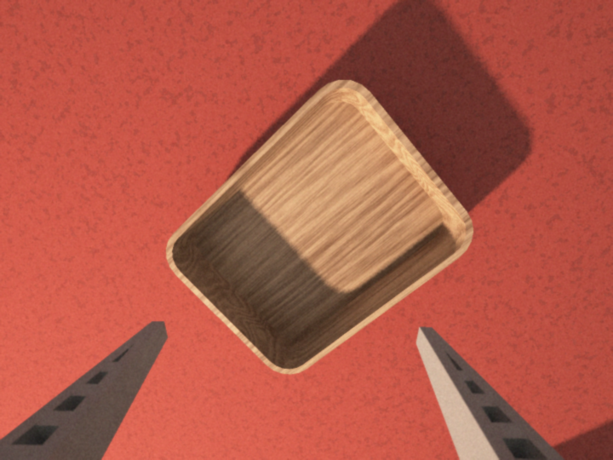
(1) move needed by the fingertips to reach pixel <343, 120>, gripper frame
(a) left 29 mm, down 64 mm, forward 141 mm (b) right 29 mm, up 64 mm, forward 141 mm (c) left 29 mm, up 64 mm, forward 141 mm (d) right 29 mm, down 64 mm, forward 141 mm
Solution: b
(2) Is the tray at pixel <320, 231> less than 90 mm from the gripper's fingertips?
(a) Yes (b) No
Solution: b
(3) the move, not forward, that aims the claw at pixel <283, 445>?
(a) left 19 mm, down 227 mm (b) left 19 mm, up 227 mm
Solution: a
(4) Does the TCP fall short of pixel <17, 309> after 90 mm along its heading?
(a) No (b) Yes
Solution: b
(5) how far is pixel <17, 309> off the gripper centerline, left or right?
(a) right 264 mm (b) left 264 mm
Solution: b
